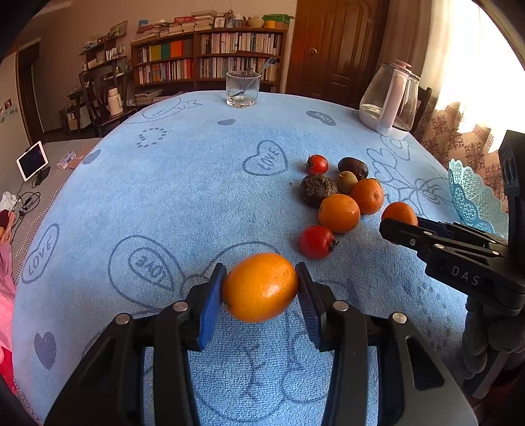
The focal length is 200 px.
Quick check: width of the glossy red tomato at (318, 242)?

0.029 metres

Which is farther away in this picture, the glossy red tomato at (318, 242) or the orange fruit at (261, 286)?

The glossy red tomato

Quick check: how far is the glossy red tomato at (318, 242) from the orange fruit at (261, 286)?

0.075 metres

